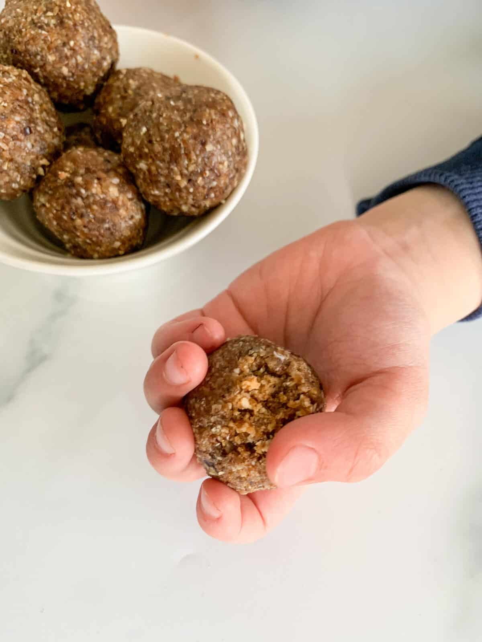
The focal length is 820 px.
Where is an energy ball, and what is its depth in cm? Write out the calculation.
Position in the image: (249, 408)
Opposite edges: (215, 476), (278, 346)
Apparent span = sqrt((278 - 215)**2 + (476 - 346)**2) = 144 px
Physical span ~ 3.2 cm
Distance = focal length * physical span / apparent span = 820 * 3.2 / 144 = 18.2 cm
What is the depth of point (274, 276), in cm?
22.2
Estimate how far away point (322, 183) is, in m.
0.266
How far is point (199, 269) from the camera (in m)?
0.250
